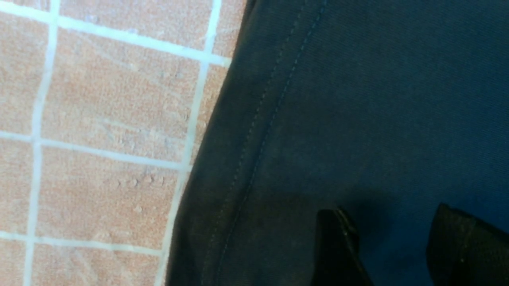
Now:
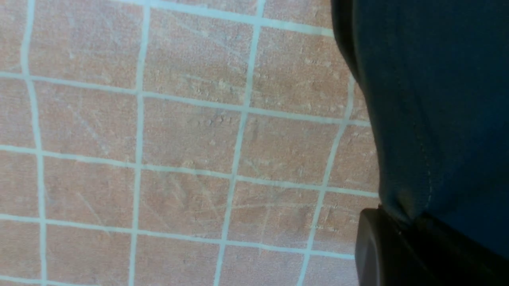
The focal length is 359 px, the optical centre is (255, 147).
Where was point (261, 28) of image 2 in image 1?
[210, 66]
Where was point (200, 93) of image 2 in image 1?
[123, 144]
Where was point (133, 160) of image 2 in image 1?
[24, 231]
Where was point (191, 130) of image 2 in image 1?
[109, 192]
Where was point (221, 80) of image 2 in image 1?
[153, 129]
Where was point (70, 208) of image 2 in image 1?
out of view
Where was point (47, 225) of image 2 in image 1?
out of view
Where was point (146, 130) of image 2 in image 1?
[43, 190]
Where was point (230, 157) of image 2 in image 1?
[162, 228]
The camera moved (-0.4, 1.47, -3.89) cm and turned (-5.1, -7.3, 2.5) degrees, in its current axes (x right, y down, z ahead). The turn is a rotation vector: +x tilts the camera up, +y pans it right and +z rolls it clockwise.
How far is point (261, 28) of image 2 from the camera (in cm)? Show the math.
In image 1: (210, 66)
Lens distortion: small
Without the rotation = (210, 66) rotated by (5.1, 7.3, -2.5) degrees = (251, 34)
Parallax in x = 251 − 261 = -10 px
Pixels from centre = 251 − 255 = -4 px
Depth = (focal length × move right − pixels from centre × move ahead) ÷ parallax = (359 × (-0.4) − (-4) × (-3.89)) ÷ (-10) = (-143.6 − 15.56) ÷ (-10) = -159.16 ÷ (-10) = 15.9 cm
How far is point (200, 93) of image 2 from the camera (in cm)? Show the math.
In image 1: (123, 144)
Lens distortion: small
Without the rotation = (123, 144) rotated by (5.1, 7.3, -2.5) degrees = (172, 117)
Parallax in x = 172 − 200 = -28 px
Pixels from centre = 172 − 255 = -83 px
Depth = (focal length × move right − pixels from centre × move ahead) ÷ parallax = (359 × (-0.4) − (-83) × (-3.89)) ÷ (-28) = (-143.6 − 322.87) ÷ (-28) = -466.47 ÷ (-28) = 16.7 cm
